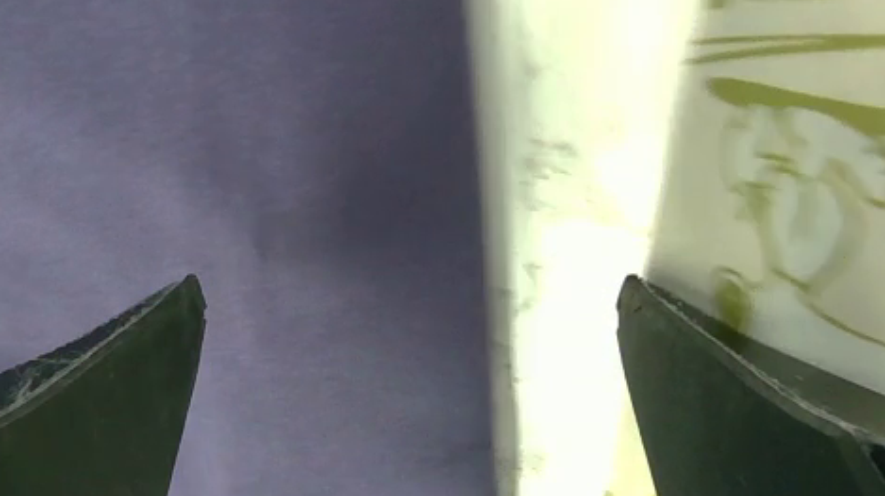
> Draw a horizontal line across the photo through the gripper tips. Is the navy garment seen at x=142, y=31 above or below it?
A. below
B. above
B.
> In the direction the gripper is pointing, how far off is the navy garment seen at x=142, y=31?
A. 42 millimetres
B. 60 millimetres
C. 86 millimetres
B.
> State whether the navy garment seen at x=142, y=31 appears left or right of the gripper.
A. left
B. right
A.
